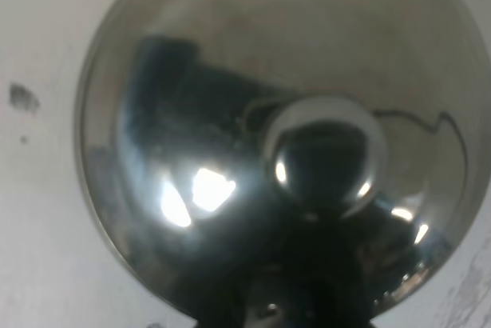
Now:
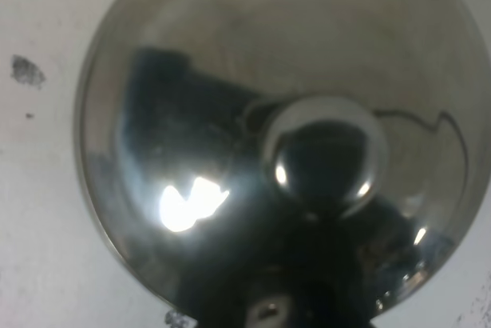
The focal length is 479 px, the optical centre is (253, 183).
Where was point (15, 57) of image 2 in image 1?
[12, 84]
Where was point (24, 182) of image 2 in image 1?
[16, 200]
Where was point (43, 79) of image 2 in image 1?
[38, 105]
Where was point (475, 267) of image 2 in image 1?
[435, 284]
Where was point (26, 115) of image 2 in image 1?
[22, 139]
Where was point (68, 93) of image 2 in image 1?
[61, 118]
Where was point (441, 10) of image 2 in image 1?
[401, 51]
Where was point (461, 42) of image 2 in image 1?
[419, 80]
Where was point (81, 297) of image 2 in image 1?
[67, 310]
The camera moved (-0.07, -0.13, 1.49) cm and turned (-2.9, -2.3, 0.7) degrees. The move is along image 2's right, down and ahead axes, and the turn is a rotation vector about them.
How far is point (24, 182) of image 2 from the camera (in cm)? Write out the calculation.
Same point in image 1: (16, 200)
Lens distortion: small
Corrected for the turn = (16, 200) rotated by (2.9, 2.3, -0.7) degrees = (40, 178)
Disparity in x = 40 - 24 = 16 px
Pixels from centre = 40 - 253 = -213 px
Depth = (focal length * move right - pixels from centre * move ahead) / disparity = (479 * (-0.07) - (-213) * 1.49) / 16 = (-33.53 - (-317.37)) / 16 = 283.84 / 16 = 17.7 cm
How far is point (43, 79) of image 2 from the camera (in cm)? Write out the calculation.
Same point in image 1: (38, 105)
Lens distortion: small
Corrected for the turn = (38, 105) rotated by (2.9, 2.3, -0.7) degrees = (58, 84)
Disparity in x = 58 - 43 = 15 px
Pixels from centre = 58 - 253 = -195 px
Depth = (focal length * move right - pixels from centre * move ahead) / disparity = (479 * (-0.07) - (-195) * 1.49) / 15 = (-33.53 - (-290.55)) / 15 = 257.02 / 15 = 17.1 cm
